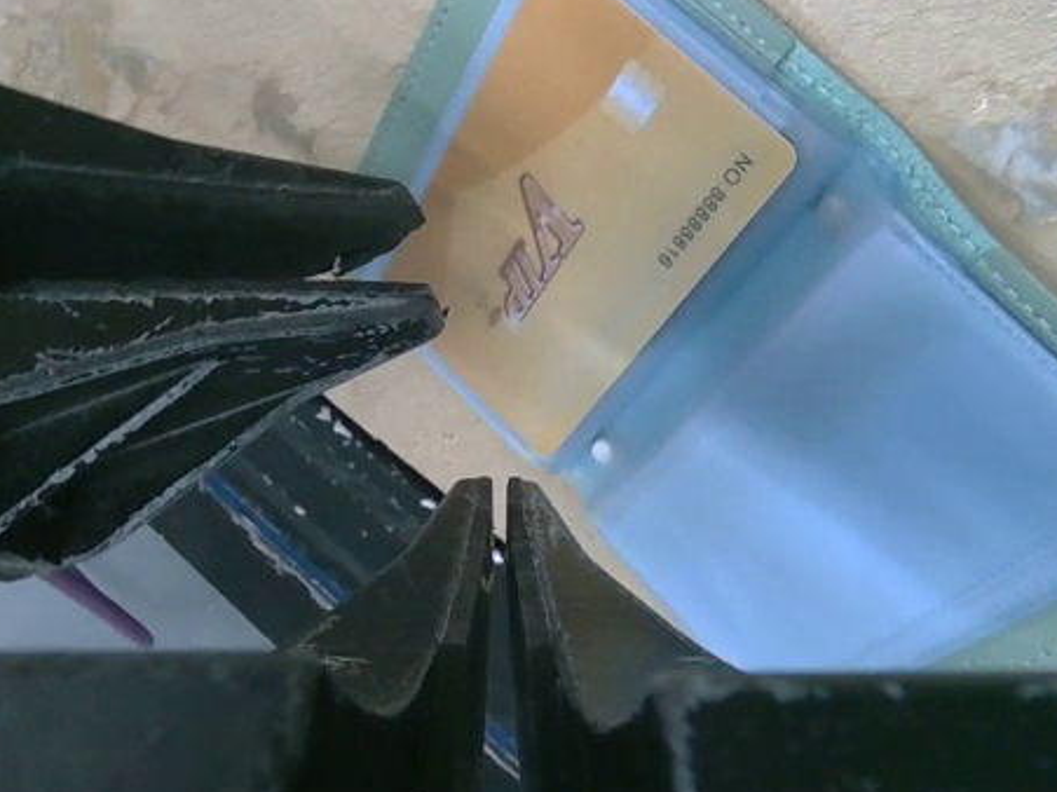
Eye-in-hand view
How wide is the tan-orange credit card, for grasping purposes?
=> ~2 inches
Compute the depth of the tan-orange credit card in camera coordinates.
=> ~6 inches
